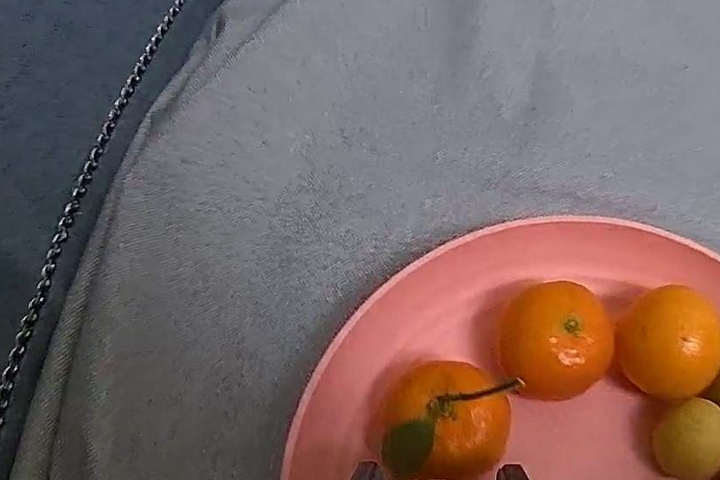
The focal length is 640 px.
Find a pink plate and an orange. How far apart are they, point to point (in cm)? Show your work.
Pink plate: at (583, 449), depth ≈ 20.8 cm
Orange: at (554, 328), depth ≈ 19.7 cm
Offset across the image ≈ 4.2 cm
Depth offset = 20.8 - 19.7 = 1.1 cm
Straight-line distance = √(offset across the image² + depth offset²) = √(4.2² + 1.1²) = 4.3 cm
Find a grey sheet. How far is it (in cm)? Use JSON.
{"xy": [419, 67], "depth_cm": 26.8}
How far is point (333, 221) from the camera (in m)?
0.23
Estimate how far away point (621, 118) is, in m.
0.27
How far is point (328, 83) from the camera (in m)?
0.26
